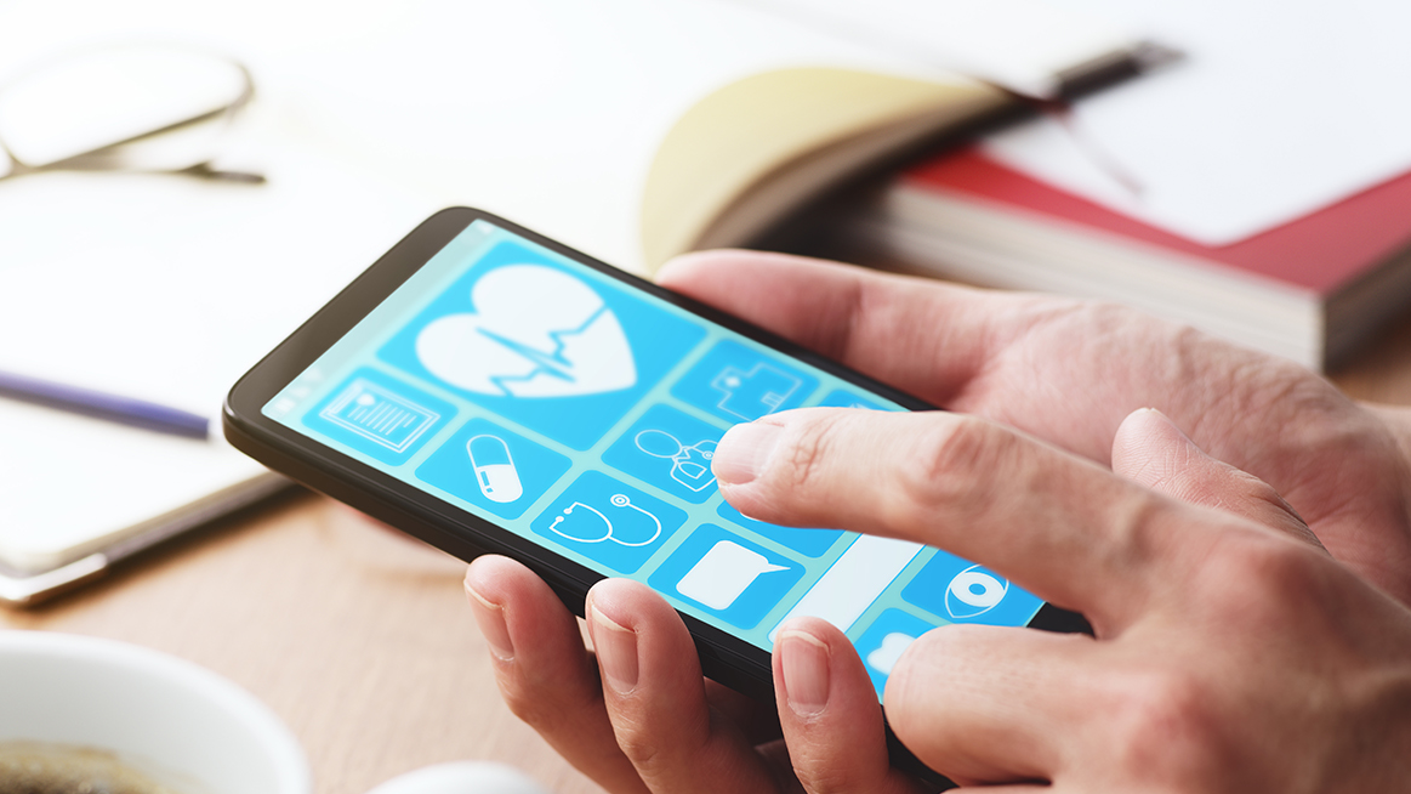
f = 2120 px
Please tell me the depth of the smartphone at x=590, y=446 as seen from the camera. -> 32.0 cm.
